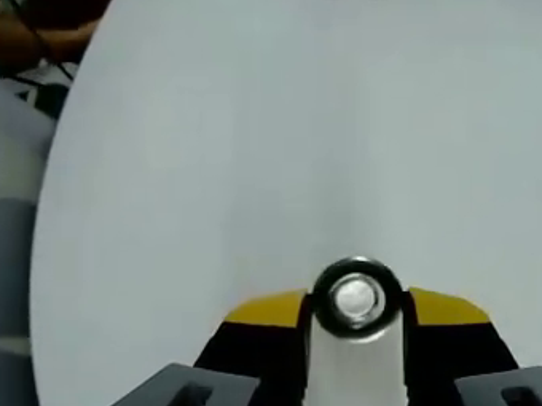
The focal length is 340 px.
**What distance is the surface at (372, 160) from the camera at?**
21.6 cm

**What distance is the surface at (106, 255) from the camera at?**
22.6 cm

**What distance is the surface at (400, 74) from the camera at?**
23.5 cm

